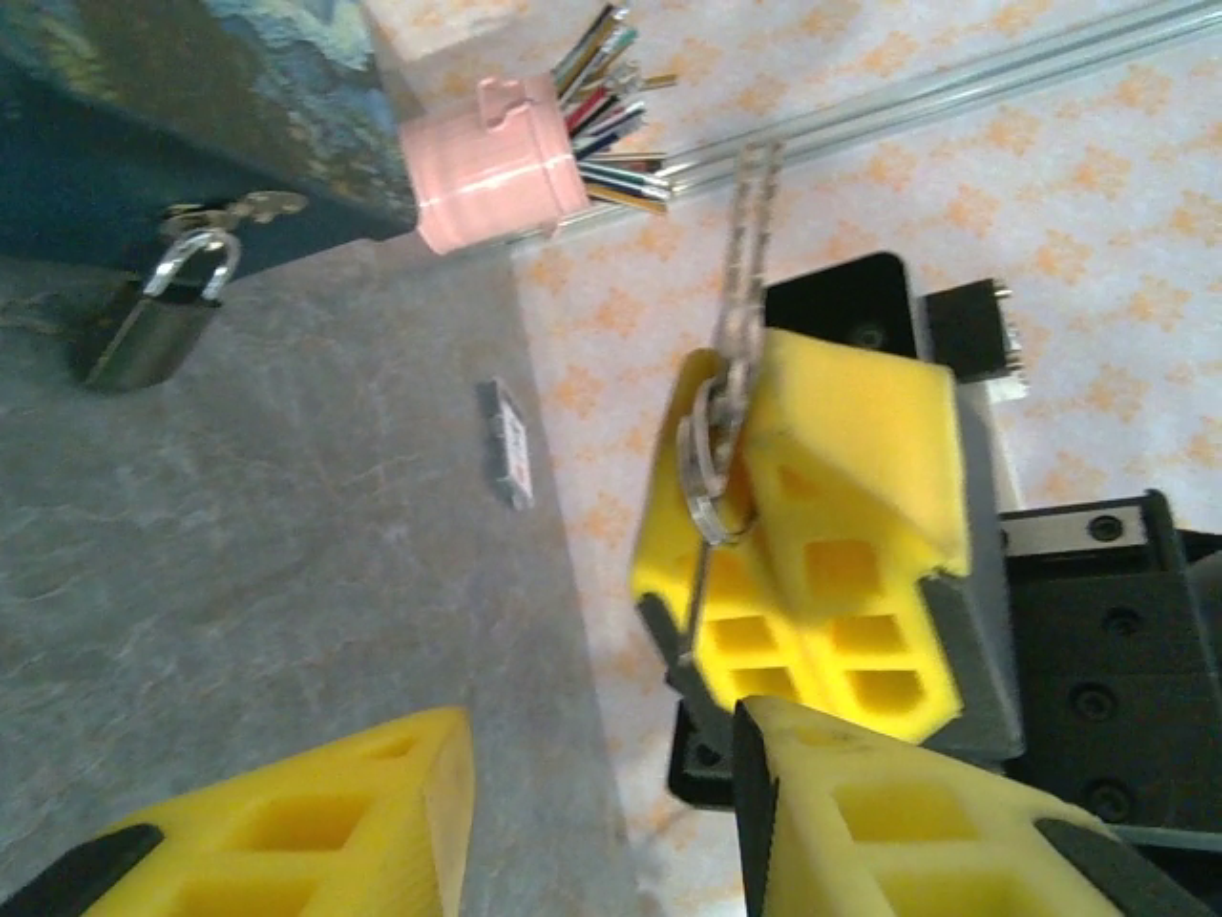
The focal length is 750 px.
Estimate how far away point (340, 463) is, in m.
0.322
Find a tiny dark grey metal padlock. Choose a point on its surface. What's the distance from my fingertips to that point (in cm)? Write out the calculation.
Where the fingertips would meet: at (611, 738), depth ≈ 9.4 cm
Tiny dark grey metal padlock: at (149, 325), depth ≈ 19.3 cm
Forward = object depth - fingertip depth = 19.3 - 9.4 = 9.9 cm
Right of the fingertips ≈ -11.8 cm
Down from the fingertips ≈ -7.0 cm
Total distance = √(forward² + right² + down²) = √(9.9² + (-11.8)² + (-7.0)²) = 16.9 cm
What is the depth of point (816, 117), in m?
0.768
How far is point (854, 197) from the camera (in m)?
0.776
